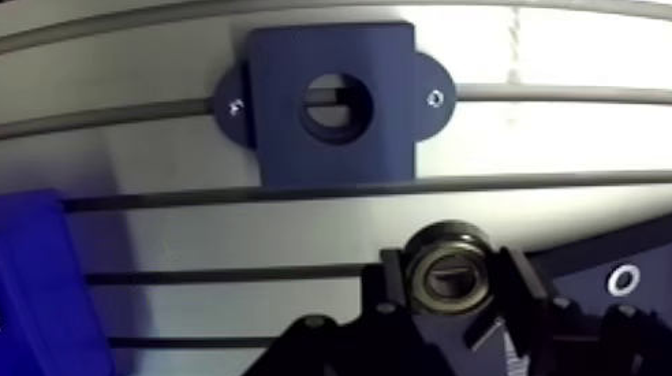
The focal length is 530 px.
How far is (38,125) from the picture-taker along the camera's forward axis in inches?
10.63

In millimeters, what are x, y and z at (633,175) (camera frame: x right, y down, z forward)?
(179, -9, 281)

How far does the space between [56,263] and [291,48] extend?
17.8 centimetres

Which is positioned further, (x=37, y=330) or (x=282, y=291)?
(x=282, y=291)

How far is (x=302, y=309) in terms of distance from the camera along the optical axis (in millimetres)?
309

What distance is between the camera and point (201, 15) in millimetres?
248

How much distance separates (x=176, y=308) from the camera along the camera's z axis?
0.308m

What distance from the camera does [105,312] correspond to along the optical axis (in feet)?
1.017

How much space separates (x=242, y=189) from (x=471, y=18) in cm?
15.0

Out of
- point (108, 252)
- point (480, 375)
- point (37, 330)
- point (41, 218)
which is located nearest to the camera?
point (37, 330)

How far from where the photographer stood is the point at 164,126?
0.868ft

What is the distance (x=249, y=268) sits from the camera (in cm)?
30.4

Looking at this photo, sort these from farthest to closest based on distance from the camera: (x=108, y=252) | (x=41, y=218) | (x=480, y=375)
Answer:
1. (x=480, y=375)
2. (x=108, y=252)
3. (x=41, y=218)

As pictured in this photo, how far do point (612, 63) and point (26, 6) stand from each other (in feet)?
1.045

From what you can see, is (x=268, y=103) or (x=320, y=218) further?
(x=320, y=218)

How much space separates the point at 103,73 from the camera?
253 millimetres

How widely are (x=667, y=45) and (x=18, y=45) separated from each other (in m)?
0.366

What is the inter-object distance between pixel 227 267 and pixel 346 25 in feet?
0.499

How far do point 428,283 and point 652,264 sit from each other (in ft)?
0.698

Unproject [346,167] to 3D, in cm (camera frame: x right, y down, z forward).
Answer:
(0.5, -1.0, 24.8)

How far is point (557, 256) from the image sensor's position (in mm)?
283

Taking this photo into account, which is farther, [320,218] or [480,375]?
[480,375]

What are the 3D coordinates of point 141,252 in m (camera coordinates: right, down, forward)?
(-0.115, 0.037, 0.293)
